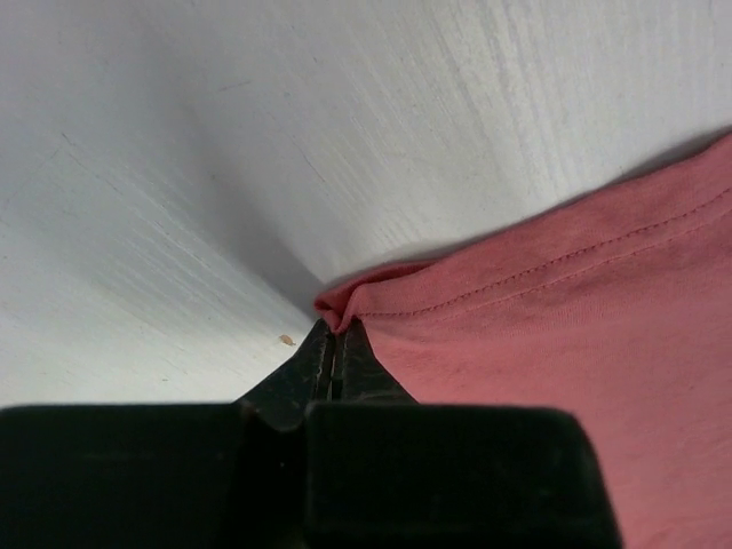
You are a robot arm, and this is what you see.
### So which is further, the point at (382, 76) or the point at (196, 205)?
point at (196, 205)

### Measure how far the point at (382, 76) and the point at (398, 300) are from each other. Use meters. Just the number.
0.07

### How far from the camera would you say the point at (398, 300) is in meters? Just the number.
0.14

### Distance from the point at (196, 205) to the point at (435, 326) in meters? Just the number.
0.08

